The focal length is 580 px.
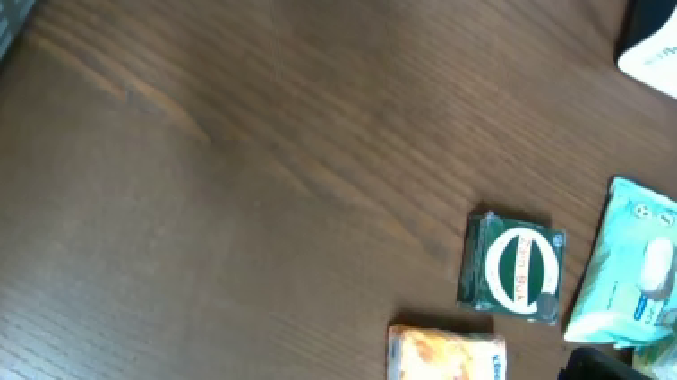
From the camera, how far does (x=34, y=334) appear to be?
31.9 centimetres

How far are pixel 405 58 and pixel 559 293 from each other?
0.190 metres

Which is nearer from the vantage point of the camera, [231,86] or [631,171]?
[231,86]

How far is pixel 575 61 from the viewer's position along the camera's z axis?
0.464 m

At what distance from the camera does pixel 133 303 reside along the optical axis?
1.111 feet

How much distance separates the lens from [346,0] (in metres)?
0.408

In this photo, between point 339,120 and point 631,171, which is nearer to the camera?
point 339,120

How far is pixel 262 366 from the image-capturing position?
14.18 inches

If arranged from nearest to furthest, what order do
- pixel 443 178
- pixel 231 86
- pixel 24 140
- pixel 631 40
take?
pixel 24 140 < pixel 231 86 < pixel 443 178 < pixel 631 40

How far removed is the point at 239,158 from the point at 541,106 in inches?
9.13

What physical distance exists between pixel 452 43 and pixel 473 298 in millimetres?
180

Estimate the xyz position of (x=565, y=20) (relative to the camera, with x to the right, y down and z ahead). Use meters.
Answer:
(0.173, -0.131, 0.466)

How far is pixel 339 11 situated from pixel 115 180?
0.191 m

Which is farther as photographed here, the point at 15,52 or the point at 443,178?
the point at 443,178

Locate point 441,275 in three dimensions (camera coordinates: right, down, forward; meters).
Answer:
(0.068, 0.057, 0.407)

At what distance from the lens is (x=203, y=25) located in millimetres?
372

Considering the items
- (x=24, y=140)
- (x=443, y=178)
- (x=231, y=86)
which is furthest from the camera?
(x=443, y=178)

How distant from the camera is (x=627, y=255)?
0.425m

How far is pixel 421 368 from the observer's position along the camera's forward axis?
36.2cm

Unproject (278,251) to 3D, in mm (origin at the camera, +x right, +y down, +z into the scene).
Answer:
(-39, 39, 372)

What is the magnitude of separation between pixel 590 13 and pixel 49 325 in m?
0.450

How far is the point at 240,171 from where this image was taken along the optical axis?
0.369 m

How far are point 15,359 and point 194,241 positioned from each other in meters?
0.122
